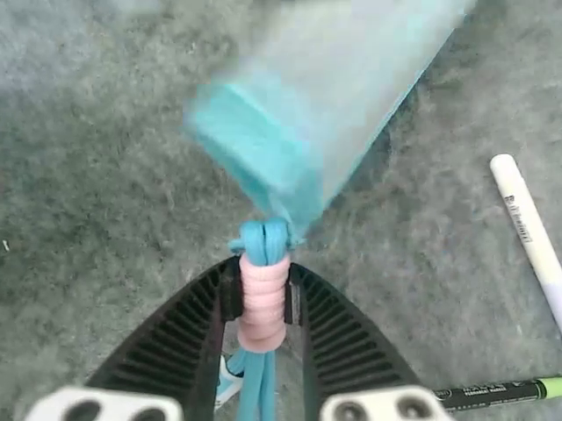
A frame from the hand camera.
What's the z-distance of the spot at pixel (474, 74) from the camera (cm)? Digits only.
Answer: 21.2
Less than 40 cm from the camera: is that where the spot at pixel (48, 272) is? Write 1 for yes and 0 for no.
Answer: 1
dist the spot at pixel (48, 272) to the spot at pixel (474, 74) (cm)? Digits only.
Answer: 23.3
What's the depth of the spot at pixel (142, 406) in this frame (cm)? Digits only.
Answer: 7.2
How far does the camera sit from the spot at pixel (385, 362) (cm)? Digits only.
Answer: 8.8
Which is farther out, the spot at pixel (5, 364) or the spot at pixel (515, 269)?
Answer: spot at pixel (515, 269)
